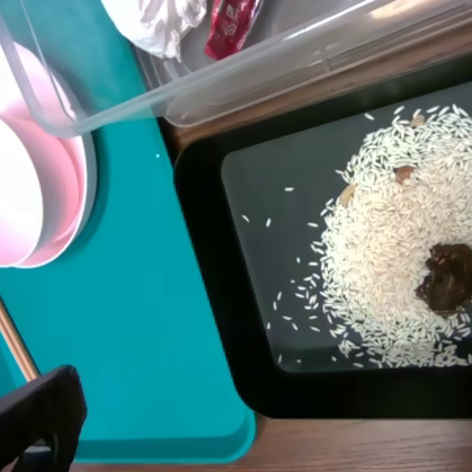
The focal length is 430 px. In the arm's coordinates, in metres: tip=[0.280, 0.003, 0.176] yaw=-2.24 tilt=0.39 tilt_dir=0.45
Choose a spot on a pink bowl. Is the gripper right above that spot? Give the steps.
Pink bowl: at (1, 171)
Going straight down, the gripper lands at: (389, 220)
Offset right in the image ≈ -0.324 m
Offset up in the image ≈ 0.016 m
Image right, in the arm's axes = (cos(yaw), sin(yaw)) = (cos(-2.24), sin(-2.24)) = (-0.620, -0.784)
Image up, in the arm's axes = (-sin(yaw), cos(yaw)) = (0.784, -0.620)
Move = offset right · image right + offset up · image up = -0.324 · (-0.620, -0.784) + 0.016 · (0.784, -0.620) = (0.213, 0.244) m
Target = tip + move = (0.280, 0.003) + (0.213, 0.244) = (0.493, 0.247) m
Distance to move = √(0.213² + 0.244²) = 0.324 m
Lined up (within 0.02 m)? 0.324 ≥ 0.02, so no
